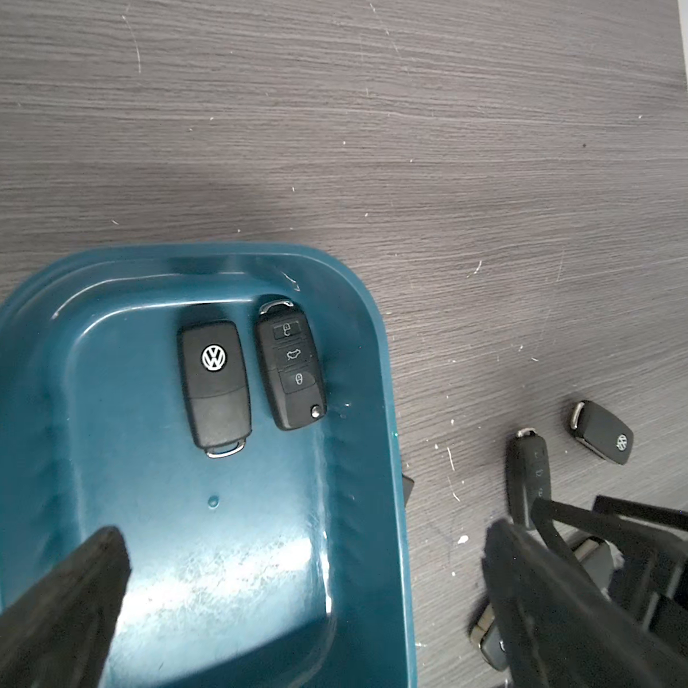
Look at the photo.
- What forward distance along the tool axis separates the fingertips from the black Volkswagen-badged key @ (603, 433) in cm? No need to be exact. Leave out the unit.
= 19
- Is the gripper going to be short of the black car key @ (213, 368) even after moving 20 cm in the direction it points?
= nope
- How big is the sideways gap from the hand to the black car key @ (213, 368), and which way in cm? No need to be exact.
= 4 to the left
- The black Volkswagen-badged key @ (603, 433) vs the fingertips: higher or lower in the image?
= higher
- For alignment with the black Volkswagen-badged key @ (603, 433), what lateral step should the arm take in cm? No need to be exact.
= 26 to the right
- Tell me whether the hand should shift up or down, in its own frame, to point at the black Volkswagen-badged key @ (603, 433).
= down
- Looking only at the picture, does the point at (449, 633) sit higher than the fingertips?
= nope
